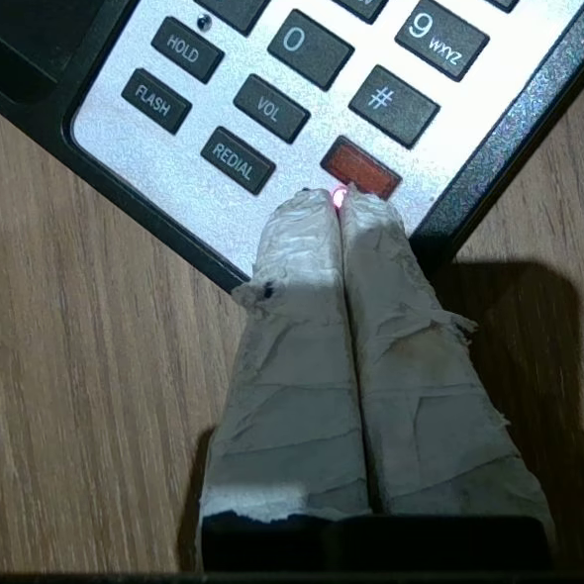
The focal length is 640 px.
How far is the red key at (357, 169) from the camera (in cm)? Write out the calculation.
True size ~ 1.5 cm
Opposite edges: (329, 150), (391, 193)
Apparent size = sqrt((391 - 329)**2 + (193 - 150)**2) = 75 px
Distance from the camera = focal length * true size / apparent size = 640 * 1.5 / 75 = 12.8 cm
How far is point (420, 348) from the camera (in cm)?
8.3
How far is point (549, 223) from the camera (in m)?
0.153
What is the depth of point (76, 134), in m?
0.144
